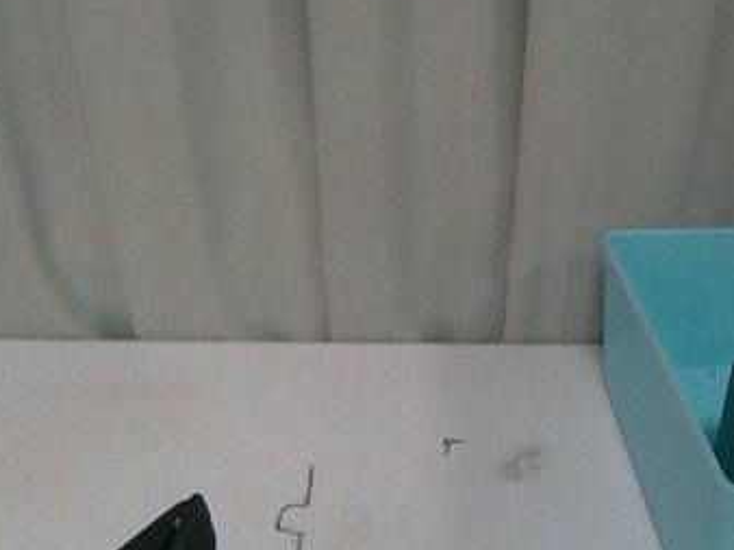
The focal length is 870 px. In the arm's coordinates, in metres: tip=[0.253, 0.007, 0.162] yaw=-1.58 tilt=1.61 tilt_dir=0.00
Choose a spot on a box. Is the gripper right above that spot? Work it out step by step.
Box: at (667, 446)
Where the gripper would land: below the image
Offset right in the image ≈ 0.092 m
Offset up in the image ≈ 0.262 m
Image right, in the arm's axes = (cos(yaw), sin(yaw)) = (cos(-1.58), sin(-1.58)) = (-0.009, -1.000)
Image up, in the arm's axes = (-sin(yaw), cos(yaw)) = (1.000, -0.009)
Move = offset right * image right + offset up * image up = 0.092 * (-0.009, -1.000) + 0.262 * (1.000, -0.009) = (0.261, -0.094) m
Goal = tip + move = (0.253, 0.007) + (0.261, -0.094) = (0.514, -0.087) m
Length of the move = sqrt(0.261^2 + (-0.094)^2) = 0.277 m
Lined up (within 0.02 m)? 0.277 >= 0.02, so no
